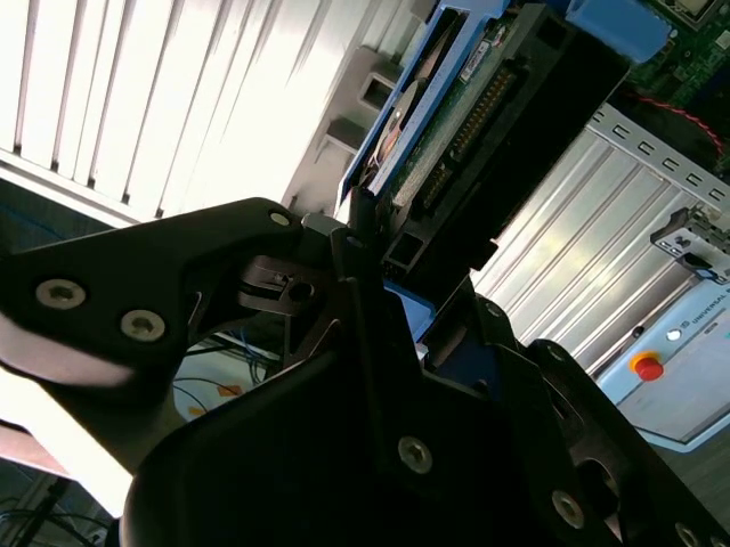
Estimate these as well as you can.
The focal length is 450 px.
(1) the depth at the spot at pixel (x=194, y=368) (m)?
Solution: 1.586 m
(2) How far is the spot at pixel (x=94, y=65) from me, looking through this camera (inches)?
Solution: 17.3 in
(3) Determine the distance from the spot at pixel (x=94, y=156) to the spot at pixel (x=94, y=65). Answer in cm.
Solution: 9.7 cm
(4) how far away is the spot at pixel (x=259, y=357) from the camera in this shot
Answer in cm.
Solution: 146.7 cm
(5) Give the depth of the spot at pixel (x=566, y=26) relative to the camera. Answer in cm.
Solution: 9.9 cm
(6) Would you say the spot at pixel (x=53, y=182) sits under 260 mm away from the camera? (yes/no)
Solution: no
